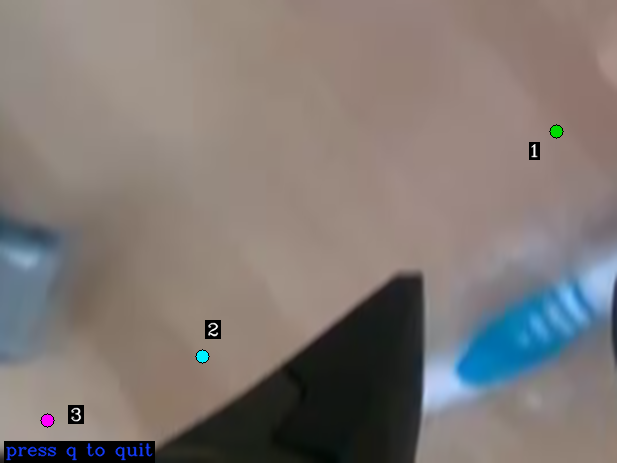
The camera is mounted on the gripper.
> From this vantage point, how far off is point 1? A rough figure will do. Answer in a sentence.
The estimated depth of point 1 from the camera is 16 centimeters.
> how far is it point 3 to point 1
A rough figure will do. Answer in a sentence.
Measured in 3D, the distance from point 3 to point 1 is 15 centimeters.
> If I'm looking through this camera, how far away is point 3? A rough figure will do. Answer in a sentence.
The estimated depth of point 3 from the camera is 21 centimeters.
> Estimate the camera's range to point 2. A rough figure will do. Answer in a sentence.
The distance between the lens and point 2 is 19 centimeters.
